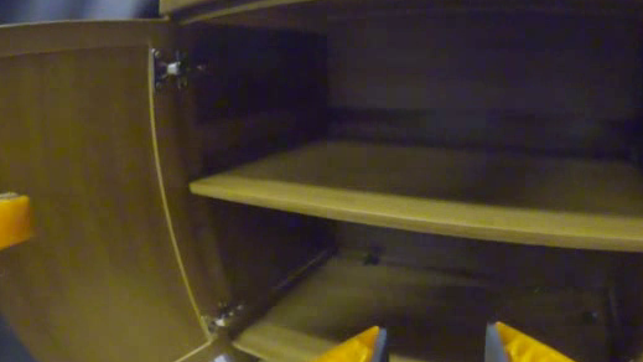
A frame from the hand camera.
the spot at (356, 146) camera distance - 59.3 centimetres
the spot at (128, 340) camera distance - 39.9 centimetres
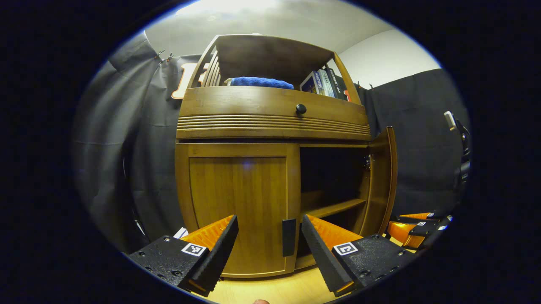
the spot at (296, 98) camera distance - 31.7 centimetres
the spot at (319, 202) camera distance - 41.0 centimetres
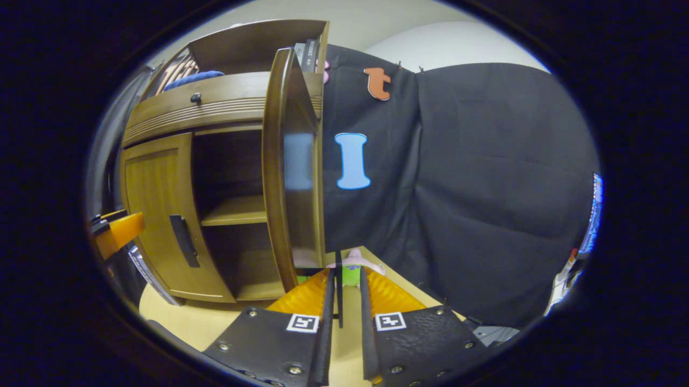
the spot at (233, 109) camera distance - 24.5 centimetres
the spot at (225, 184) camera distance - 52.2 centimetres
